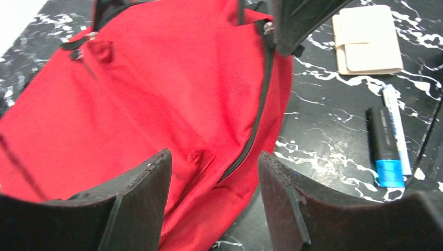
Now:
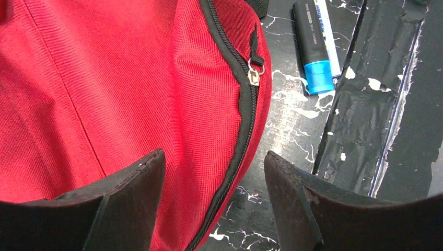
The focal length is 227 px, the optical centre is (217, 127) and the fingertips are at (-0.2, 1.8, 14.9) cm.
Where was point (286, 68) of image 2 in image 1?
[359, 159]
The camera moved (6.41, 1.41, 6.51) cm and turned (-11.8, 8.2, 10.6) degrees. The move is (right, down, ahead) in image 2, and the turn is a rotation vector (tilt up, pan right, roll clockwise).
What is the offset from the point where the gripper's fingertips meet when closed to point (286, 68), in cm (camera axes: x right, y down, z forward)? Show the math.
Same point in image 1: (359, 159)
Lens distortion: small
Corrected for the turn = (359, 159) rotated by (11.8, -8.2, -10.6) degrees = (317, 90)
Disparity in x = 317 − 286 = 31 px
Pixels from centre = 317 − 217 = 100 px
Depth = (focal length × move right − pixels from centre × move ahead) ÷ disparity = (227 × 6.41 − 100 × 6.51) ÷ 31 = (1455.07 − 651) ÷ 31 = 804.07 ÷ 31 = 25.9 cm
Right of the camera = (x − centre x) × depth ÷ focal length = (286 − 217) × 25.9 ÷ 227 = 7.9 cm
Down from the camera = (y − centre y) × depth ÷ focal length = (68 − 127) × 25.9 ÷ 227 = -6.7 cm
From the fingertips = (right, down, depth) − fingertips = (7.9, -6.7, 25.9) − (-0.2, 1.8, 14.9) = (8.1, -8.5, 11.0) cm
Between the fingers? no
